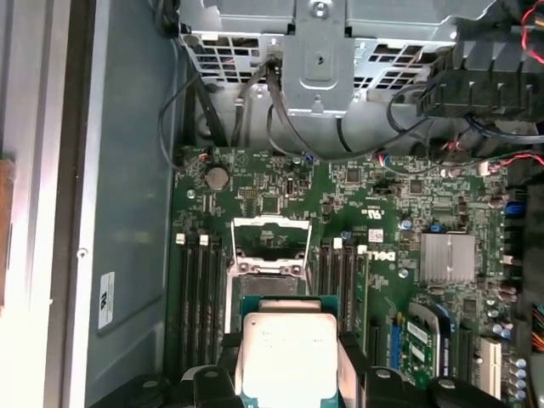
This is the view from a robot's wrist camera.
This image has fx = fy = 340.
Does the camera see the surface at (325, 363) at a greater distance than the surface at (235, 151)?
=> No
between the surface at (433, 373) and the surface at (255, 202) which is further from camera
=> The surface at (255, 202)
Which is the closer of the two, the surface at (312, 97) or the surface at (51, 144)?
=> The surface at (312, 97)
